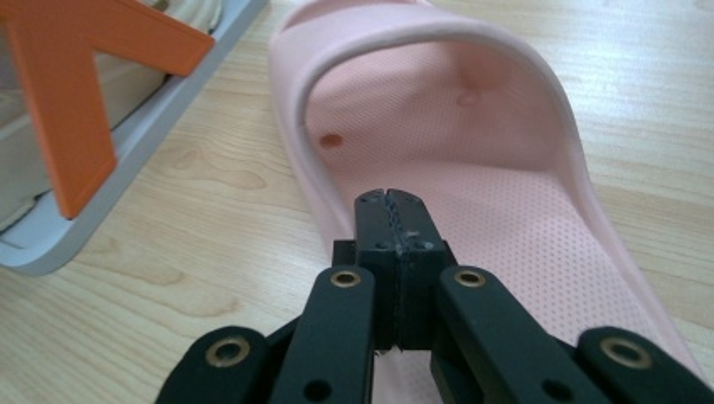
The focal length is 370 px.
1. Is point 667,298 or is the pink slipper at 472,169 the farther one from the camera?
the pink slipper at 472,169
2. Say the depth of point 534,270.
approx. 123 mm
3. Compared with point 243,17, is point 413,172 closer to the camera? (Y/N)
Y
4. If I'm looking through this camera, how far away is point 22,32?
approx. 152 mm
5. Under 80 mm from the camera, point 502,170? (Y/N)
N
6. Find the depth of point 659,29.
approx. 189 mm
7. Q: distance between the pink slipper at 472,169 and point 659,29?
approx. 130 mm
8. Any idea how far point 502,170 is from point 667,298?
approx. 74 mm
